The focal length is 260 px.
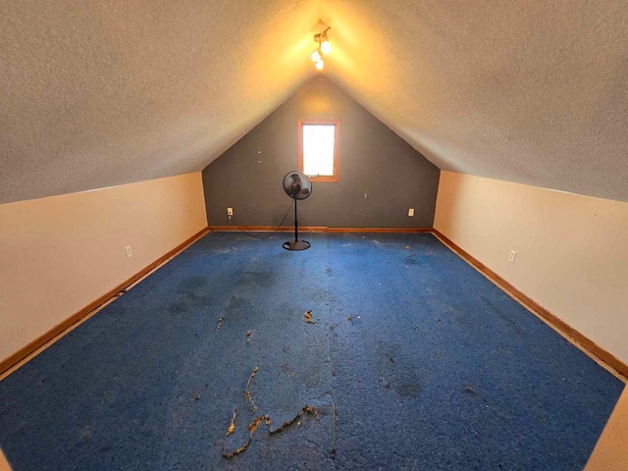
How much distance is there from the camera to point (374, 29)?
1593 mm

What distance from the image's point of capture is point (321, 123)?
12.6 ft

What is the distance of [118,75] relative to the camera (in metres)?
1.12

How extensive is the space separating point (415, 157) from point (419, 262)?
1754 millimetres

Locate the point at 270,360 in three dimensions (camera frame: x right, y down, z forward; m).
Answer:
(-0.28, 0.80, 1.67)

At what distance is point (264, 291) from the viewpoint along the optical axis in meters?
2.47

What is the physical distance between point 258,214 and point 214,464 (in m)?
3.42

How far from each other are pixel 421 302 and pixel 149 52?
2.47 meters

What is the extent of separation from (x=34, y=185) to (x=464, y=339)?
295 centimetres

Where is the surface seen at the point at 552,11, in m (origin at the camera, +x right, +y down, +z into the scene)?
(0.72, -0.68, 0.79)

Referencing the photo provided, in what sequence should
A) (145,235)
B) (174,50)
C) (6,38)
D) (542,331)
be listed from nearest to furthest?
(6,38)
(174,50)
(542,331)
(145,235)

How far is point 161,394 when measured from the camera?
142 centimetres

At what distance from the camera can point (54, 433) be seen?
1215mm

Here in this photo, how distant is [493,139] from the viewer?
1847 mm

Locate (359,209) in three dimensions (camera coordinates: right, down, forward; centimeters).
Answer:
(74, -42, 420)

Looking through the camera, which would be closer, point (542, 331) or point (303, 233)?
point (542, 331)

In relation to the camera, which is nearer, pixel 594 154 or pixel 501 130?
pixel 594 154

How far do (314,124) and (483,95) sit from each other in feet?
9.06

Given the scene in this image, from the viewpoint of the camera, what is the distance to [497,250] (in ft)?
8.91

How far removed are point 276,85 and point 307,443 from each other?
3.02 meters

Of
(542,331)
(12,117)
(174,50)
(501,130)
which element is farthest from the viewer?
(542,331)

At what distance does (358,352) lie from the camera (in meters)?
1.74

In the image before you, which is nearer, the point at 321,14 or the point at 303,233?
the point at 321,14
